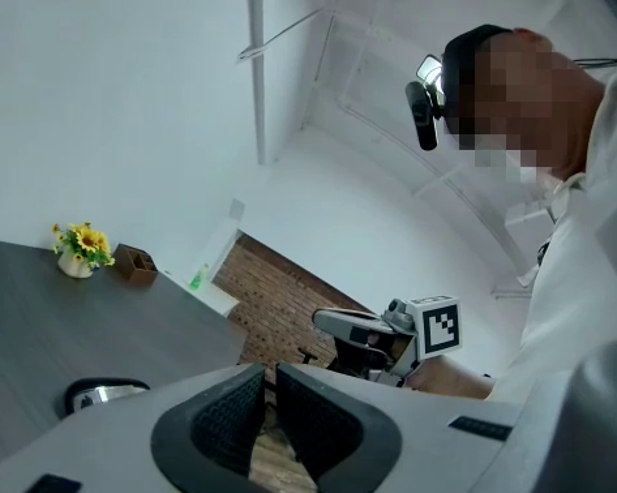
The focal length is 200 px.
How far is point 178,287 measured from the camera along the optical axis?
1058mm

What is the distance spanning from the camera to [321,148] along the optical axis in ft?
8.038

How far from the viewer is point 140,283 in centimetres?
70.8

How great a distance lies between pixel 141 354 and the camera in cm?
34.8

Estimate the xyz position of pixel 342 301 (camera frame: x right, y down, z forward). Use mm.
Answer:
(424, 664, 2365)

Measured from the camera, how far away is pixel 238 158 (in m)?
1.528

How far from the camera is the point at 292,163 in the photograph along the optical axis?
7.639 ft

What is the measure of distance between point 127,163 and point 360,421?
0.970 metres

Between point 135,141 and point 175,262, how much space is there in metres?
1.062

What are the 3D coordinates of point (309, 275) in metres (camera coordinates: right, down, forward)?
(0.020, 0.345, 2.331)

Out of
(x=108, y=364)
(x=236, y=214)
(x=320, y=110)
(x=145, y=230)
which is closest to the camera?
(x=108, y=364)

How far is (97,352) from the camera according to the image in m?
0.235

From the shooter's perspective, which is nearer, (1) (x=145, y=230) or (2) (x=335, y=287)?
(1) (x=145, y=230)

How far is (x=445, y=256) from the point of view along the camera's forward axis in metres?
2.598

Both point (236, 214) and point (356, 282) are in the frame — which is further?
point (356, 282)

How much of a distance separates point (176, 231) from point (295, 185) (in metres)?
1.458

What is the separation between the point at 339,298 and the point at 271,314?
2.761 ft
